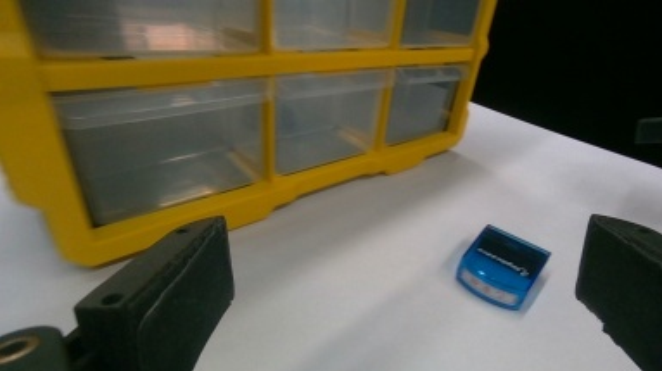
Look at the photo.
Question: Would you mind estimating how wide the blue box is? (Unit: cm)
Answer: roughly 4.5 centimetres

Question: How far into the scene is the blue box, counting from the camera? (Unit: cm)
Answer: roughly 25.3 centimetres

